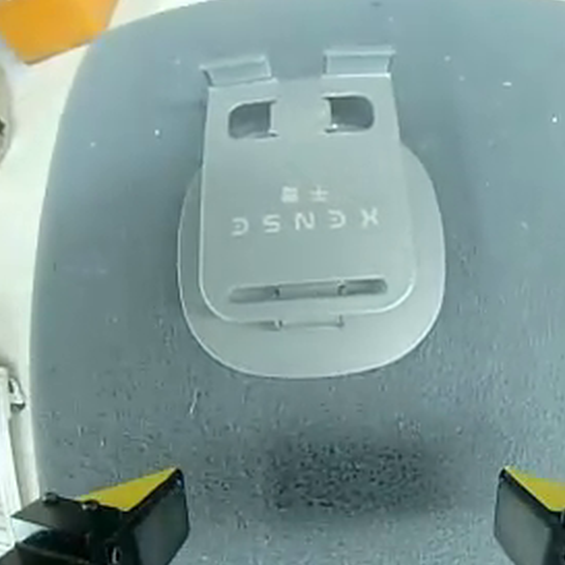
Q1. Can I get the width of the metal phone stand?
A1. about 8.8cm

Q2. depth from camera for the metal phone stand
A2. about 11.5cm

